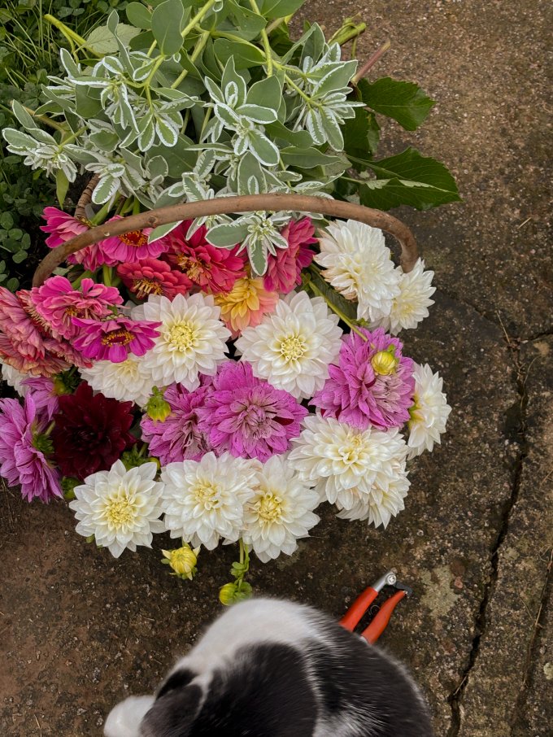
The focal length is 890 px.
Along its longest axis, the white dahlia located at (x=350, y=463) measures 0.140 meters.
The true width of the pruning shears located at (x=381, y=611) is 0.054 meters.
The estimated depth of the rusty metal basket handle located at (x=228, y=209) from the camera is 0.899 meters.
